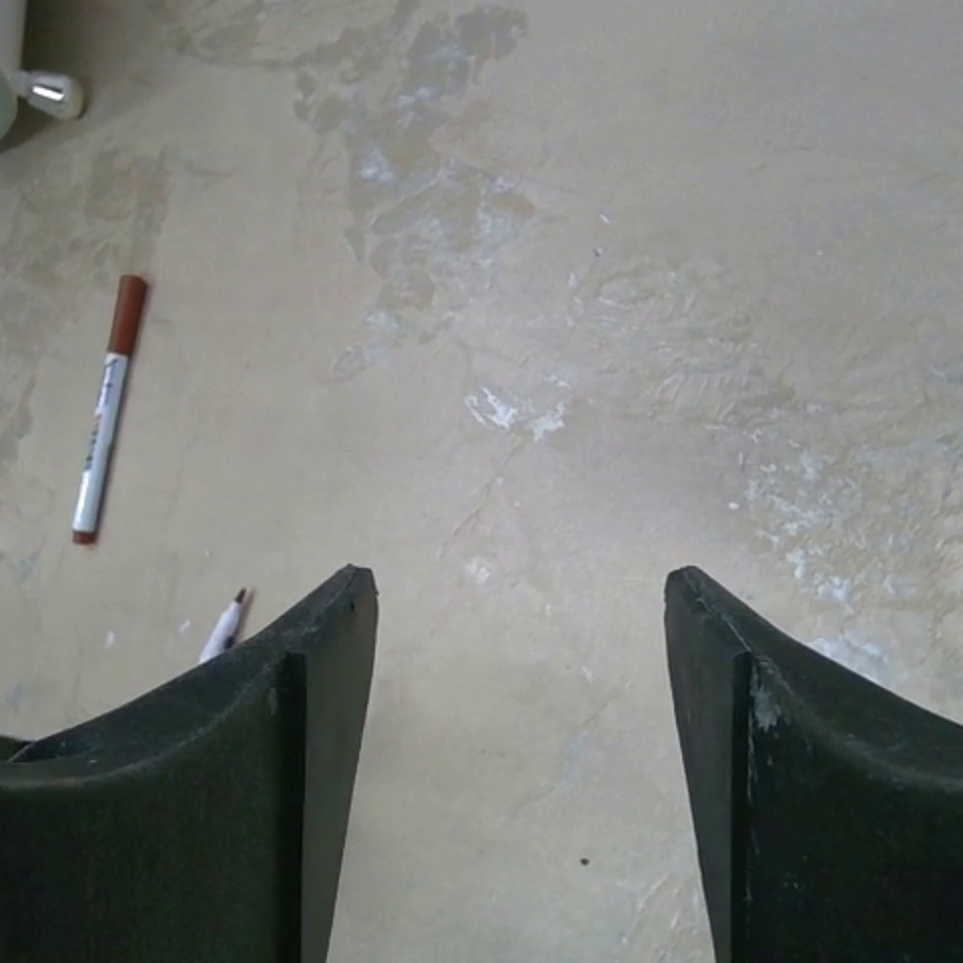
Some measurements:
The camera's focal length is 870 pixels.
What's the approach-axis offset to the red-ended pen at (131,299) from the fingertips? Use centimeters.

Around 27.7 cm forward.

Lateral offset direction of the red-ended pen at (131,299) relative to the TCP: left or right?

The answer is left.

